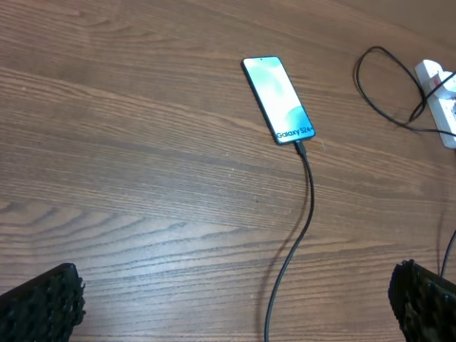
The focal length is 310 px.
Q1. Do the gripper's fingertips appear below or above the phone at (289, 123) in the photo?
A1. The gripper's fingertips appear below the phone at (289, 123) in the photo.

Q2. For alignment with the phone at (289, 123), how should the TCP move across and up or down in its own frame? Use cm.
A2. It's 9.3 cm right and 7.2 cm down in the gripper's frame.

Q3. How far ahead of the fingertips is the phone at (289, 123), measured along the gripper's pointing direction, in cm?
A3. That'd be 39.5 cm.

